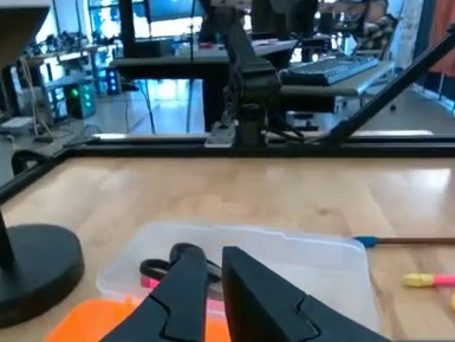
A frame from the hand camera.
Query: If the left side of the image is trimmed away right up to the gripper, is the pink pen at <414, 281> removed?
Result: no
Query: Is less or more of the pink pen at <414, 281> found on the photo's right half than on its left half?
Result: more
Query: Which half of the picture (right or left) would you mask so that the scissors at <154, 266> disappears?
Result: left
